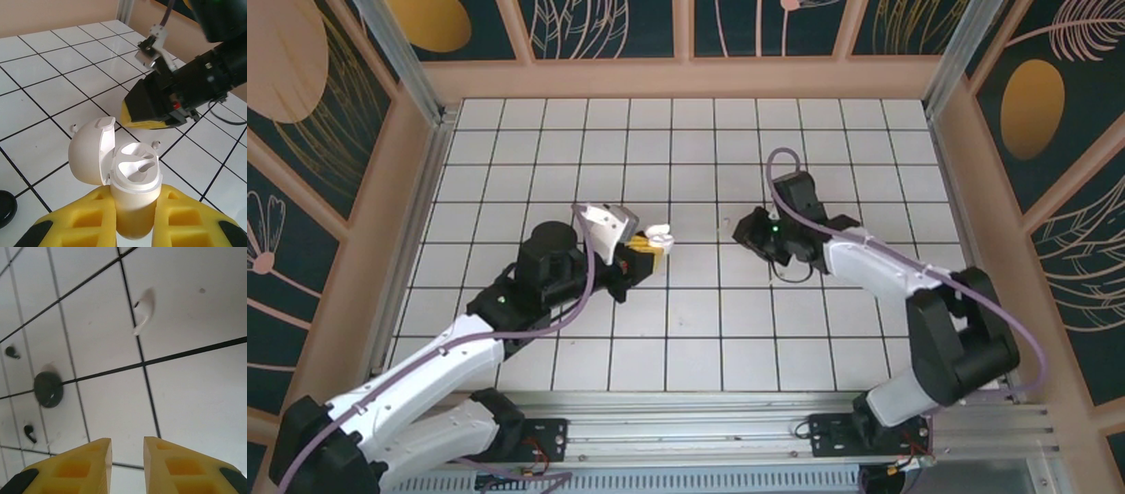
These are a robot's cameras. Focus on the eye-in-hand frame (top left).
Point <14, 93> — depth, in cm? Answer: 41.2
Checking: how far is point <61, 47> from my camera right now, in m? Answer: 0.568
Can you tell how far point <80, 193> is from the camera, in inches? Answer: 12.1
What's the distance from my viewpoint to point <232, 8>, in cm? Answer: 19.0
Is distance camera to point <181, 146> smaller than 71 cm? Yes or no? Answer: Yes
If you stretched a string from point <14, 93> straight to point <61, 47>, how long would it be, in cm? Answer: 22.3
